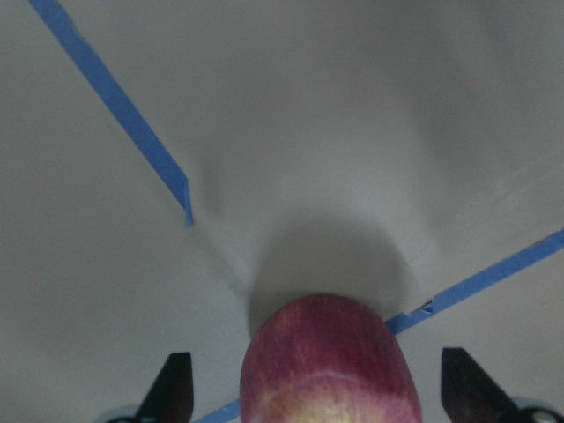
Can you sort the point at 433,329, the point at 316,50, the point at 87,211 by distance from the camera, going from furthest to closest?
the point at 433,329
the point at 87,211
the point at 316,50

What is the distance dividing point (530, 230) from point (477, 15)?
0.096 metres

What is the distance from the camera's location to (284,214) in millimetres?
183

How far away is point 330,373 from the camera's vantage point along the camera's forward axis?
15.3 cm

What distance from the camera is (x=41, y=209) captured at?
0.599ft

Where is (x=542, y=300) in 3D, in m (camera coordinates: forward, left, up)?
(0.198, -0.126, -0.042)

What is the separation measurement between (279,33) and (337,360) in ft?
0.420

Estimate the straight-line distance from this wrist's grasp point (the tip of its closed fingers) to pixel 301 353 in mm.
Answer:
5

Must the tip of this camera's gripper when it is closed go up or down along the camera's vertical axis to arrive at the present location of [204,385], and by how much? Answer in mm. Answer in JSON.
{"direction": "down", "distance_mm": 32}

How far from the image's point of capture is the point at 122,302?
198 mm

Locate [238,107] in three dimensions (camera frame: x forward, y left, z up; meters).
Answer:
(0.168, 0.018, 0.043)

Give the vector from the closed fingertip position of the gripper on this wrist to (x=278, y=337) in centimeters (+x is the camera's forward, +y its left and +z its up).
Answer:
(1.3, 1.4, 0.5)

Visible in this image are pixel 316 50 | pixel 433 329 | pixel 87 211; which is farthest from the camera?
pixel 433 329

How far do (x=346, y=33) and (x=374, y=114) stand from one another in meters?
0.033

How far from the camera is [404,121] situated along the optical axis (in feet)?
0.557

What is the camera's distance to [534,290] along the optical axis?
0.196 metres

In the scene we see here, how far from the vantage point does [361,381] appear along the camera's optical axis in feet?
0.500

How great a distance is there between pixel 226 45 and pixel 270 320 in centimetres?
12.2

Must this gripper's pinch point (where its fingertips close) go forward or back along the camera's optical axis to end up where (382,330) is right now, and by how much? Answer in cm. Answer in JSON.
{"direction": "forward", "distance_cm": 2.1}

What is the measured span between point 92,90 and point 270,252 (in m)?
0.101

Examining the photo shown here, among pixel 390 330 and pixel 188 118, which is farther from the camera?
pixel 390 330

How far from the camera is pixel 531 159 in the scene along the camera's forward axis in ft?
0.574

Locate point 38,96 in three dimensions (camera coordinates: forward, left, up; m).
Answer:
(0.167, 0.100, 0.048)

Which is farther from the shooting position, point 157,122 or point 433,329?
point 433,329

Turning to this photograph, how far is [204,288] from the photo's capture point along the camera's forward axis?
0.195 meters

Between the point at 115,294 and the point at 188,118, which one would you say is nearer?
the point at 188,118

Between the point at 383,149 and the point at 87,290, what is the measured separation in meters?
0.152
